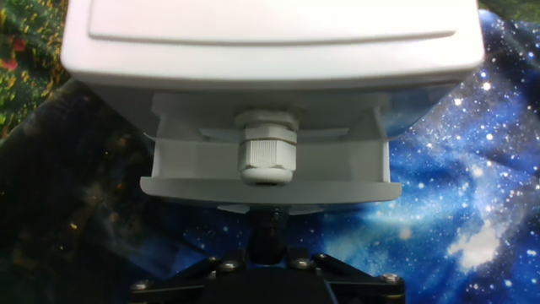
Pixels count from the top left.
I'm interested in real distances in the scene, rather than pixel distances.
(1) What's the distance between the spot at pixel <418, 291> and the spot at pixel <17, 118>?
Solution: 40.1 cm
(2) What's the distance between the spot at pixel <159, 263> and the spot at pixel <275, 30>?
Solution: 25.5 cm
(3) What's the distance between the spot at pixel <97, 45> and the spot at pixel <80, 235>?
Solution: 24.1 cm
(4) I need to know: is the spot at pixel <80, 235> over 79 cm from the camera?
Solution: No
